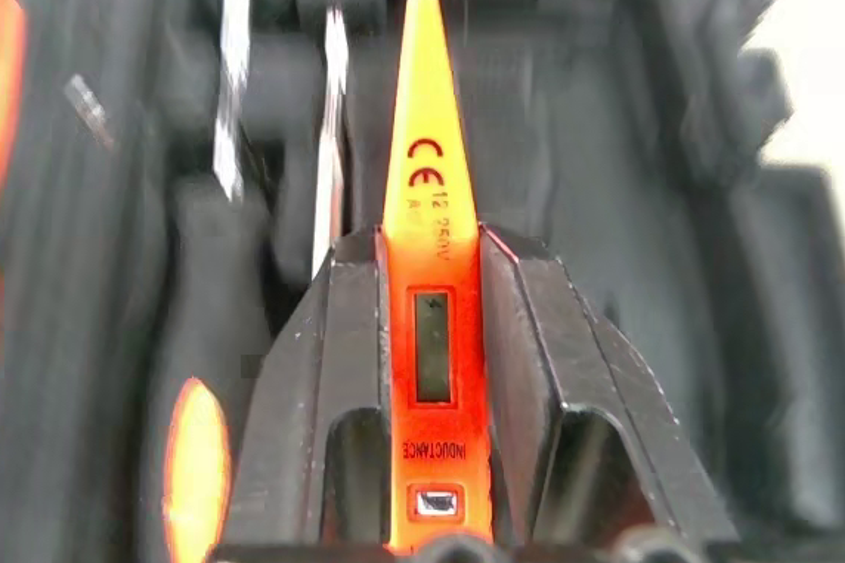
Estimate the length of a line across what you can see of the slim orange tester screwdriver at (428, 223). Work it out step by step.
Actual size ≈ 1.5 cm
Edges: (381, 225), (477, 222)
Apparent size = √((477 - 381)² + (225 - 222)²) = 96 px
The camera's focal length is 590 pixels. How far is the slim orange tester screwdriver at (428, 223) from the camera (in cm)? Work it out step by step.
Depth = focal length × actual size / apparent size = 590 × 1.5 / 96 = 9.2 cm
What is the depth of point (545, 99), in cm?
13.8
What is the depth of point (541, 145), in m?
0.12
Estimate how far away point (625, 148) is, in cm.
13.2
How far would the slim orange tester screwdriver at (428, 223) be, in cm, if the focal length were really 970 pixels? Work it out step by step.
Depth = focal length × actual size / apparent size = 970 × 1.5 / 96 = 15.2 cm
